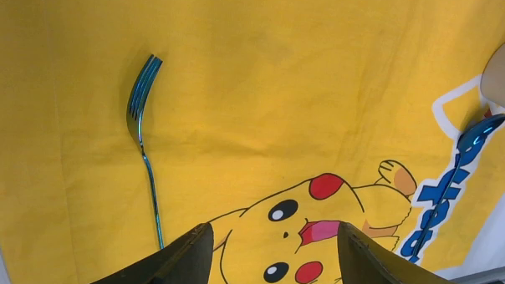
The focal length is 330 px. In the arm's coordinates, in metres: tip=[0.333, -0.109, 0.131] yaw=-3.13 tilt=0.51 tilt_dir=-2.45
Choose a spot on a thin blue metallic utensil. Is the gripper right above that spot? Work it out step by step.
Thin blue metallic utensil: at (147, 75)
Spot straight below the gripper: (212, 139)
Error right in the image ≈ -0.035 m
Error up in the image ≈ 0.051 m
Image right, in the arm's axes = (cos(yaw), sin(yaw)) = (cos(-3.13), sin(-3.13)) = (-1.000, -0.012)
Image up, in the arm's axes = (-sin(yaw), cos(yaw)) = (0.012, -1.000)
Move = error right × image right + error up × image up = -0.035 × (-1.000, -0.012) + 0.051 × (0.012, -1.000) = (0.036, -0.051) m
Goal = tip + move = (0.333, -0.109) + (0.036, -0.051) = (0.369, -0.160) m
Distance to move = √(0.036² + (-0.051)²) = 0.062 m
Lined up (within 0.02 m)? 0.062 ≥ 0.02, so no
